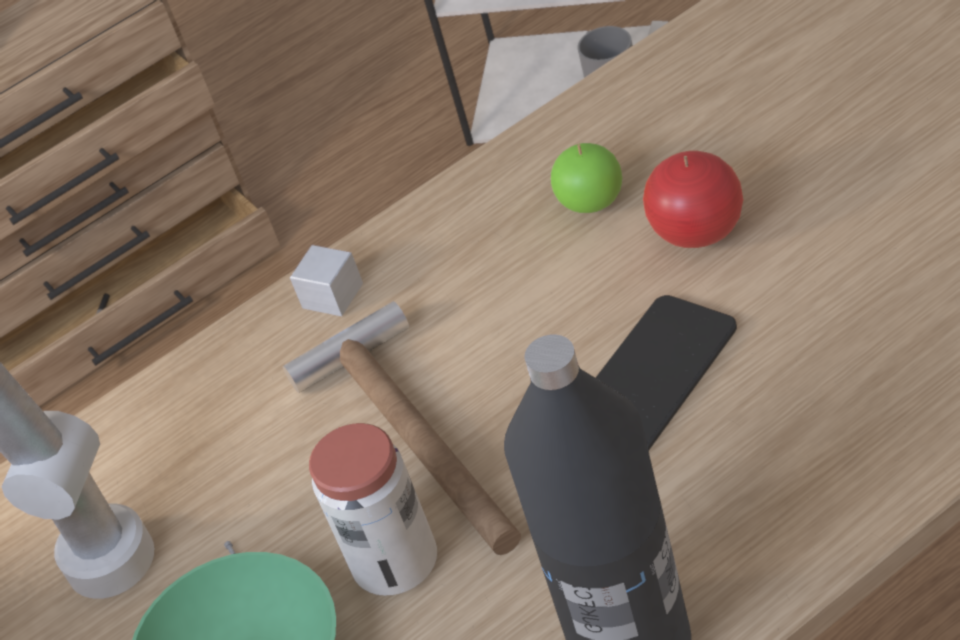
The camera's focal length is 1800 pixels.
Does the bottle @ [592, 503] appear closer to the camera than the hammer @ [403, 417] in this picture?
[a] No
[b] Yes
[b]
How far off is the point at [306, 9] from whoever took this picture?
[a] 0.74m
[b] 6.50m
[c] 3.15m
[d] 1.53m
[c]
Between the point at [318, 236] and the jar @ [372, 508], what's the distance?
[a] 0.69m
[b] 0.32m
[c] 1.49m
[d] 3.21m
[c]
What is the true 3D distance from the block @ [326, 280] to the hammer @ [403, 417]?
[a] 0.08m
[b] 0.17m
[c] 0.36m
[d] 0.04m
[b]
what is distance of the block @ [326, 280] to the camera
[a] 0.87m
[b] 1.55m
[b]
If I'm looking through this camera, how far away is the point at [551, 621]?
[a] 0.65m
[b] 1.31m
[b]
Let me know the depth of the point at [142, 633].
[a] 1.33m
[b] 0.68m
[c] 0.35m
[a]
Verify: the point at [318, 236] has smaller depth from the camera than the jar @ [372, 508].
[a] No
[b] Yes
[a]
